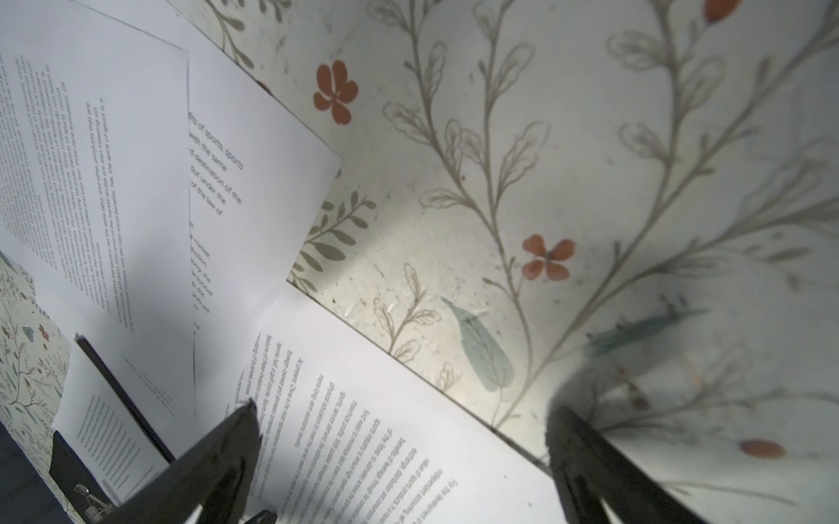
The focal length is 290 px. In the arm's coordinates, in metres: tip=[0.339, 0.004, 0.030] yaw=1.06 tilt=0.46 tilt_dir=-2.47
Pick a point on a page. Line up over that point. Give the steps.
Page: pixel (94, 195)
Spot straight below the gripper: (424, 380)
Gap right in the image ≈ -0.205 m
Gap up in the image ≈ 0.056 m
Image right, in the arm's axes = (cos(yaw), sin(yaw)) = (cos(1.06), sin(1.06)) = (0.489, 0.872)
Image up, in the arm's axes = (-sin(yaw), cos(yaw)) = (-0.872, 0.489)
Move = gap right × image right + gap up × image up = -0.205 × (0.489, 0.872) + 0.056 × (-0.872, 0.489) = (-0.149, -0.151) m
New position = tip + move = (0.339, 0.004) + (-0.149, -0.151) = (0.190, -0.147) m
Length of the move = √((-0.149)² + (-0.151)²) = 0.212 m
Lined up to begin with (within 0.02 m)? 0.212 ≥ 0.02, so no
